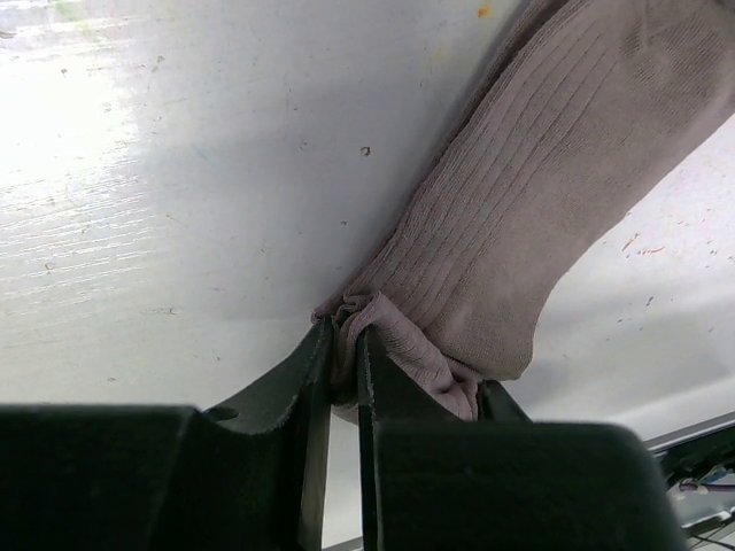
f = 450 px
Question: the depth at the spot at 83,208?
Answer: 0.108 meters.

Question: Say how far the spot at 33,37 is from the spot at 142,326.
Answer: 0.081 meters.

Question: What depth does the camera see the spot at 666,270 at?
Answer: 0.199 meters.

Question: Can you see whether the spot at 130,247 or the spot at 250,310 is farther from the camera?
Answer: The spot at 250,310.

